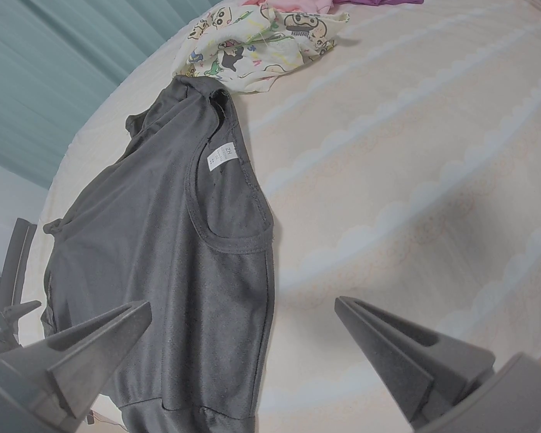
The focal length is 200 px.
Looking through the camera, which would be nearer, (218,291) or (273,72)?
(218,291)

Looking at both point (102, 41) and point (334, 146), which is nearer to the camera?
point (334, 146)

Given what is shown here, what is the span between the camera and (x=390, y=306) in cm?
11.0

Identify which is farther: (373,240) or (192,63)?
(192,63)

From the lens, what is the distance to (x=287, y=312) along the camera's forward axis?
13.1cm

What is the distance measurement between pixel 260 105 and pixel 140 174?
8.14 inches

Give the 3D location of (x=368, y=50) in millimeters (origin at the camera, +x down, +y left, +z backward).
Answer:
(-191, -125, -183)

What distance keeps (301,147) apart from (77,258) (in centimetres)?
42.6

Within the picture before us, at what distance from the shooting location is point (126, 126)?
32.3cm

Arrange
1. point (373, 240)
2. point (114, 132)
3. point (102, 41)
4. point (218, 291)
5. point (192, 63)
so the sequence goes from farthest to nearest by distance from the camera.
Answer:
point (102, 41)
point (114, 132)
point (192, 63)
point (218, 291)
point (373, 240)

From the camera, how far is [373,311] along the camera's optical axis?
0.079 m

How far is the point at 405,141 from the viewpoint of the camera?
0.453 feet

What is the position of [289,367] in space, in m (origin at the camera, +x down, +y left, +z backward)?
(0.099, -0.016, -0.116)

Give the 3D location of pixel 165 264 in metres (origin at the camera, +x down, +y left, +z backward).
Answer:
(0.049, 0.104, -0.182)

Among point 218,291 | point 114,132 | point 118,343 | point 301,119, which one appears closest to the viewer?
point 118,343

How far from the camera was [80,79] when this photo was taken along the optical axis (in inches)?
34.30

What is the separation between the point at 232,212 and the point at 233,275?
0.179 feet

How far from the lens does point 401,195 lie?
12.8 cm

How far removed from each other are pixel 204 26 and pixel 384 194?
372 millimetres

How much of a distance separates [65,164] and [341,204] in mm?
1303

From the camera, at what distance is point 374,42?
18.3cm

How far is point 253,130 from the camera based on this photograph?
204 millimetres

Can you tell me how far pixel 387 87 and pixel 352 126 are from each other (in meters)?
0.062
